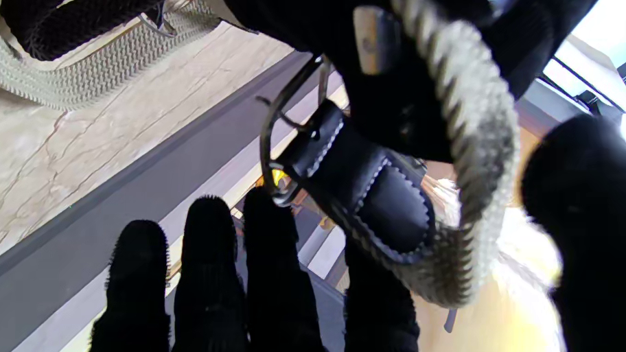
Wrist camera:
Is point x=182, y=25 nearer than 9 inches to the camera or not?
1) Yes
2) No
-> 2
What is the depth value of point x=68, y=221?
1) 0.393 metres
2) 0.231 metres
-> 1
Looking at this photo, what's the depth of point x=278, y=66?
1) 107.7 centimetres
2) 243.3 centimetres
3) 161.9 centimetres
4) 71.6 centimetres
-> 4
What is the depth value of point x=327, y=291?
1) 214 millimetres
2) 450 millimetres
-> 2
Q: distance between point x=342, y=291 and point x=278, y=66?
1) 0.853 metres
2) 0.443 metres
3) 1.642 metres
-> 2
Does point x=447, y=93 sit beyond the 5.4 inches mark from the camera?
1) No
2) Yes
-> 1
